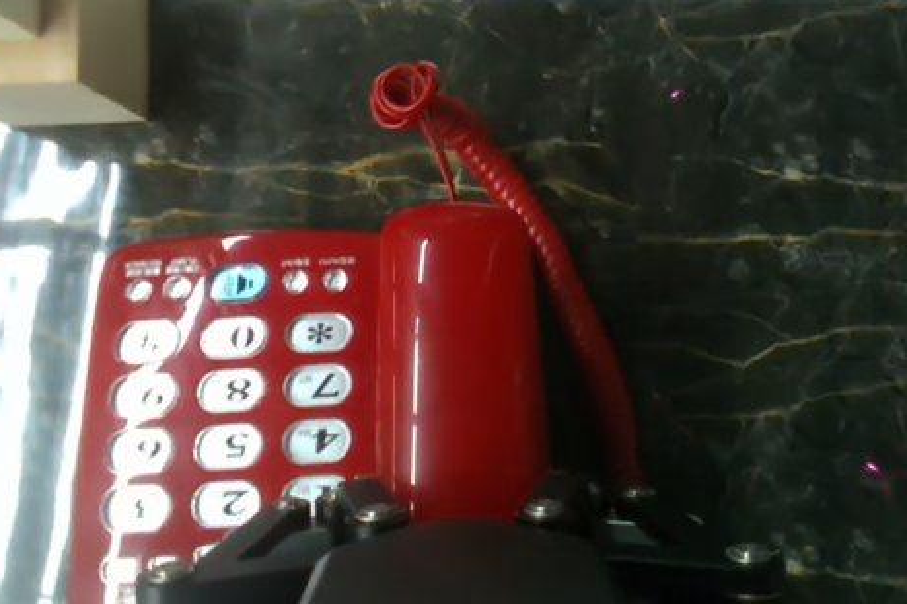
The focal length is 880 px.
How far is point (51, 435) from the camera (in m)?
0.344
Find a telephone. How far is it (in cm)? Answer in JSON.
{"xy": [318, 357], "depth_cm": 30.7}
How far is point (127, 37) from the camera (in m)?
0.337
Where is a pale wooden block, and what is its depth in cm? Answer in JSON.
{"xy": [57, 78], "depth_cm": 29.6}
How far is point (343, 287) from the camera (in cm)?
31.7
